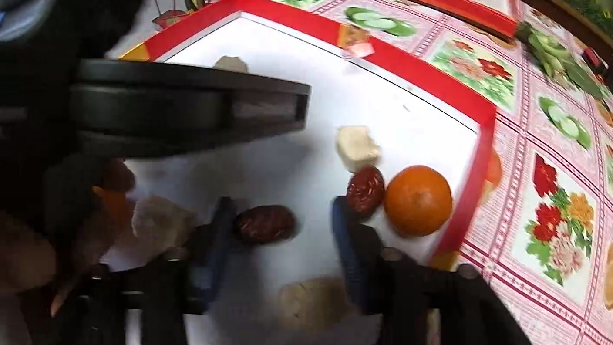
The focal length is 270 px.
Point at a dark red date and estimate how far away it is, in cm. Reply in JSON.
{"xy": [266, 223], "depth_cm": 11.3}
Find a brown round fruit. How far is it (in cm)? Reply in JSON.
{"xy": [419, 196], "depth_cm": 10.3}
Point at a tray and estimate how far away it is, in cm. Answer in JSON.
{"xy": [493, 15], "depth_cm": 22.8}
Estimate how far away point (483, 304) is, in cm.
4.8
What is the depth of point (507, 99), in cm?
17.7
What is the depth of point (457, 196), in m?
0.13
